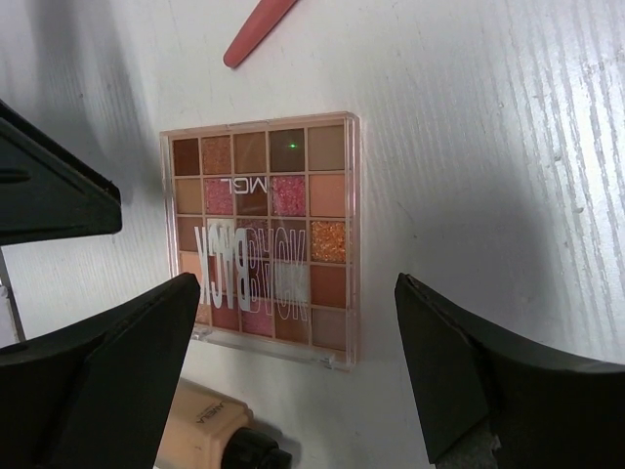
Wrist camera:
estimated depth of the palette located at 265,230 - 17.3 cm
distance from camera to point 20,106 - 25.7 cm
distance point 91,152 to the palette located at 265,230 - 13.5 cm
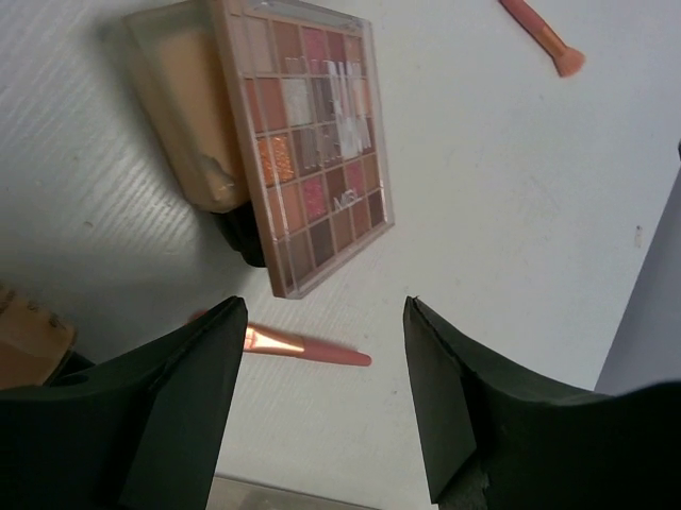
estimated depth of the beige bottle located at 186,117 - 14.0 cm
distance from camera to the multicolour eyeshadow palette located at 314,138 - 16.9 cm
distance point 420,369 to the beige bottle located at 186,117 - 11.1 cm
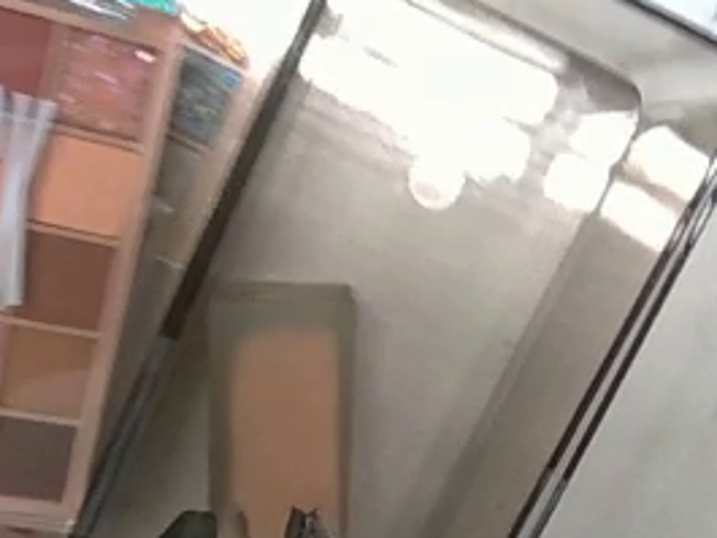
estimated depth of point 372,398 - 26.4 cm
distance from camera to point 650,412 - 26.9 cm
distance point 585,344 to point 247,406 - 8.8 cm
